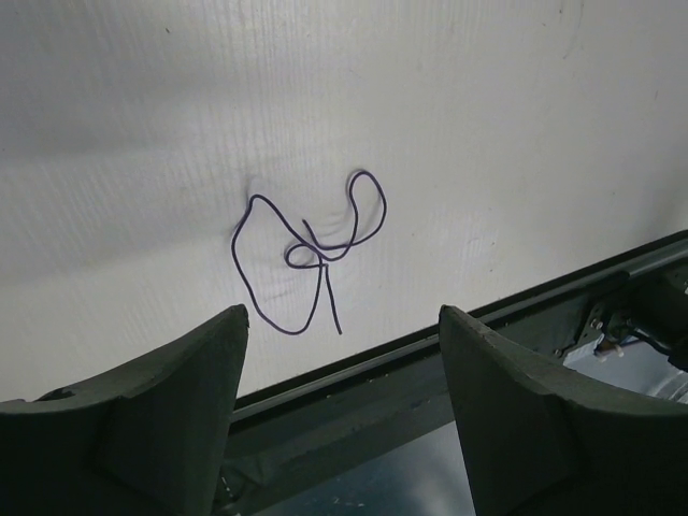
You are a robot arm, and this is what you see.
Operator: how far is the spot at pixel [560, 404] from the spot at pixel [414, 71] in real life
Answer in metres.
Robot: 0.200 m
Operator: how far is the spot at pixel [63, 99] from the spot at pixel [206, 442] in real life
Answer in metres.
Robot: 0.145 m
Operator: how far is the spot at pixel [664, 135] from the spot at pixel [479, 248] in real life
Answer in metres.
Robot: 0.195 m
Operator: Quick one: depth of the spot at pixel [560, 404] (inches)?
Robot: 2.6 in
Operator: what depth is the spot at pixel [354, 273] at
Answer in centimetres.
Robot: 28.6 cm
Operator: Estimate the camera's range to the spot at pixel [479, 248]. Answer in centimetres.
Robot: 33.2 cm
